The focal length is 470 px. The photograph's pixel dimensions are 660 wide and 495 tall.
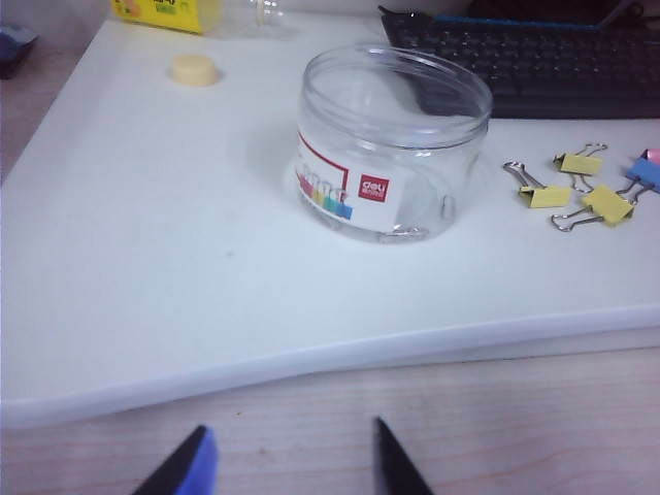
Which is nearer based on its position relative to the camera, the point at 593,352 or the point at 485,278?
the point at 485,278

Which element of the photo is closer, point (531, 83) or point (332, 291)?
point (332, 291)

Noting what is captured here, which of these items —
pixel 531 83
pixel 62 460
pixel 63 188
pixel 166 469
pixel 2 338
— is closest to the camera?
pixel 166 469

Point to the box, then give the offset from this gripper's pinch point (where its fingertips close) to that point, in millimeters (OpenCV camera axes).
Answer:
(392, 143), offset (33, -85, 117)

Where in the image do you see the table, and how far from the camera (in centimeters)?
(156, 258), 22.1 centimeters

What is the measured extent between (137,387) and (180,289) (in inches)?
1.85

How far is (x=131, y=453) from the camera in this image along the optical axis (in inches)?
8.25

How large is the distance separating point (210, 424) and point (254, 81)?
10.36 inches

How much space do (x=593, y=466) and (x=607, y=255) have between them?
0.359 feet

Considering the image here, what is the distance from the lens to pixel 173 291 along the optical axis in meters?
0.207

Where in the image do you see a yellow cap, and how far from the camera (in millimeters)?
(193, 69), 355 millimeters

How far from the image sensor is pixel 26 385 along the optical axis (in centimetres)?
16.8

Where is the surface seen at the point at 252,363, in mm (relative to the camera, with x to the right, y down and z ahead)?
(-35, 46, 188)

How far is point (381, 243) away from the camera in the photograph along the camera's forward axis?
9.67 inches

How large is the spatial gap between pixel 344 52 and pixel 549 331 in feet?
0.593

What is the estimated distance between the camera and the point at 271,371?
19.3 centimetres

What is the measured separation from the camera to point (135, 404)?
181 millimetres

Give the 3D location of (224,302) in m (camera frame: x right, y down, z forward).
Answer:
(-0.050, 0.024, 0.205)

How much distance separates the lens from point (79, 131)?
293mm

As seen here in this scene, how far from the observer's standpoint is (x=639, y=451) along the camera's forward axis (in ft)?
0.777
